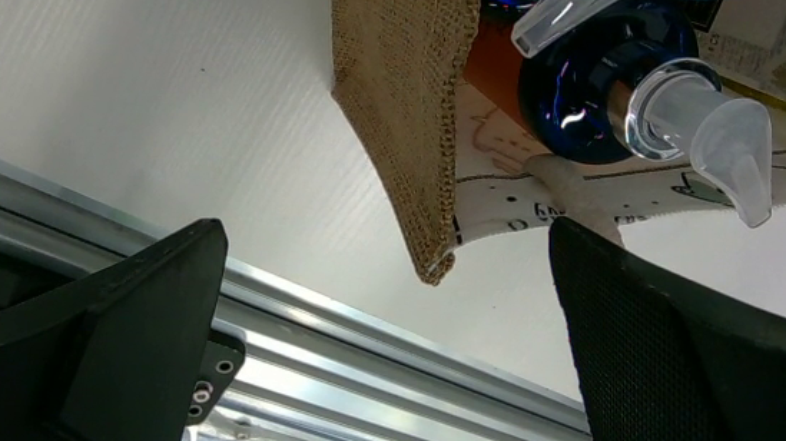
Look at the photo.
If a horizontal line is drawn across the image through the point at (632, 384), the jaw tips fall above it.
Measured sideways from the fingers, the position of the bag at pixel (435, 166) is 1.4 centimeters right.
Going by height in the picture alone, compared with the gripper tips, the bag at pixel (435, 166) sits higher.
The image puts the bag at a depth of 14.4 centimeters.
